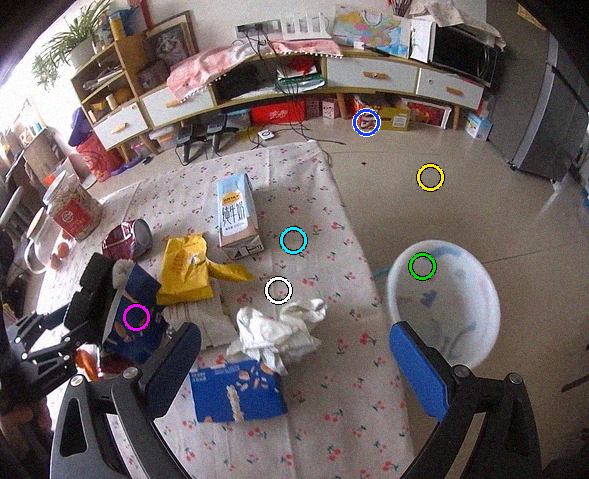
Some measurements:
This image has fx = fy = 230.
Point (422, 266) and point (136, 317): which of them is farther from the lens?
point (422, 266)
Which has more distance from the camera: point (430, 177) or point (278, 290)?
point (430, 177)
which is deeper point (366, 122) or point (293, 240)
point (366, 122)
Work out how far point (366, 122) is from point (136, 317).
about 1177mm
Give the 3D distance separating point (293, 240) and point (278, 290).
about 70mm
